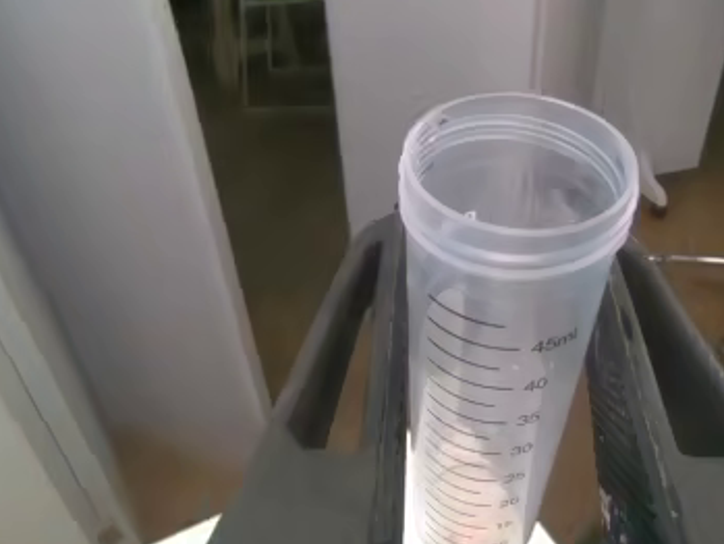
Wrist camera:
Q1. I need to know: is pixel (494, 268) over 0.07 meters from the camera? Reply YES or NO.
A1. YES

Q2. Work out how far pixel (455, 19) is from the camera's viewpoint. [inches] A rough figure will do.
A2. About 47 inches from the camera.

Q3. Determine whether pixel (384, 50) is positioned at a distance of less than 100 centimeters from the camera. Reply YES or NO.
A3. NO

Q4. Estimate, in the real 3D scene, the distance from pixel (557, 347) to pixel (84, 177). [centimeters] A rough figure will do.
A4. About 88 centimeters, straight-line.

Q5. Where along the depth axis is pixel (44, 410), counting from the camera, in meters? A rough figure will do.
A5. 0.84 meters, roughly.

